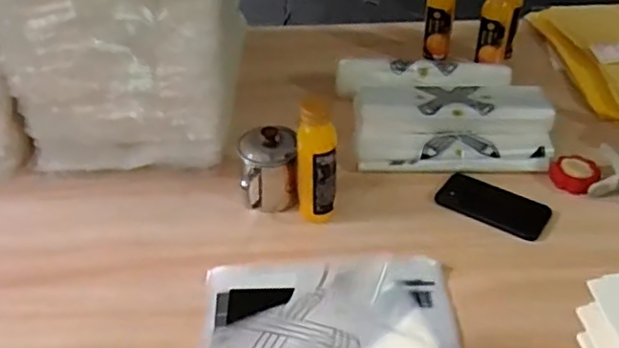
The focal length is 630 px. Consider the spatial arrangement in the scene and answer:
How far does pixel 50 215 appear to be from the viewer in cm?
86.6

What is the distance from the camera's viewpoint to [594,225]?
847mm

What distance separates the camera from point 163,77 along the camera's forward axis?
843 mm

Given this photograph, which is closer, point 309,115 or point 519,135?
point 309,115

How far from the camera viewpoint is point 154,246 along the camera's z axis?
82.2cm

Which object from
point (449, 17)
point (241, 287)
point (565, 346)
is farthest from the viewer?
point (449, 17)

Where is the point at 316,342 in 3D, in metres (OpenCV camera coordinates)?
(0.006, 0.143, 0.531)

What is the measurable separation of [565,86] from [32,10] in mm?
863

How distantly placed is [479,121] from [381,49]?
1.125ft

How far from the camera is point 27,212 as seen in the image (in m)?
0.869

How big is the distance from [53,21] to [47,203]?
269mm

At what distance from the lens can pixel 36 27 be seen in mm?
749

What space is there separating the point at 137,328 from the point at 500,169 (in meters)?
0.544

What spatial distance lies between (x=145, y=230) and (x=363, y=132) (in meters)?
0.346

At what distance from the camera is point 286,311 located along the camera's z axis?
0.583 m

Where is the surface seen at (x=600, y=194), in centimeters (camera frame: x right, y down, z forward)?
(40.8, 2.9, 88.1)

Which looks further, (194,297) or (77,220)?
(77,220)

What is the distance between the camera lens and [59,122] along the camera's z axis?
86.8 centimetres

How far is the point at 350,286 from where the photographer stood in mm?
651

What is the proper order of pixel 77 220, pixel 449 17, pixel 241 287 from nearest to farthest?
pixel 241 287
pixel 77 220
pixel 449 17

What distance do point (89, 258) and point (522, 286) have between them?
1.791 ft

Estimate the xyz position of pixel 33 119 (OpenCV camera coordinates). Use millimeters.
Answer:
(-378, -74, 860)
